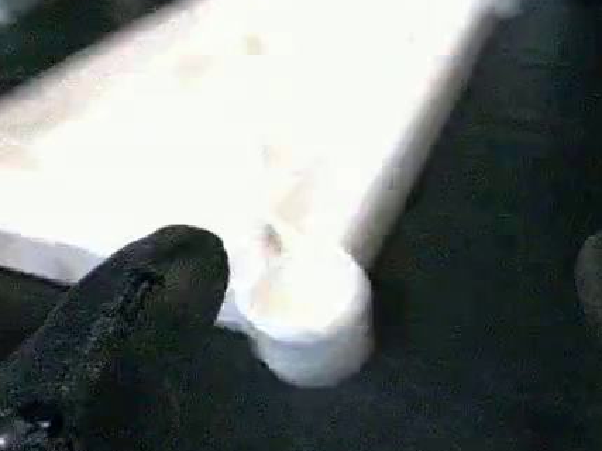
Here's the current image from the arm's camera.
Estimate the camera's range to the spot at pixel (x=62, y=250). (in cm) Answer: Roughly 37.4 cm from the viewpoint.
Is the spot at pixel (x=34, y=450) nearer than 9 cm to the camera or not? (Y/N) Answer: Y
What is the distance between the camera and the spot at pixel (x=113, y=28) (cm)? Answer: 80.3 cm or so.
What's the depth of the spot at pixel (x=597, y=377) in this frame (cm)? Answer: I'd estimate 25.6 cm.
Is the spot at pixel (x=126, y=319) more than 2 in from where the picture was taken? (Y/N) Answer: Y
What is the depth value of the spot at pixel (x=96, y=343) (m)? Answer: Looks like 0.068 m.
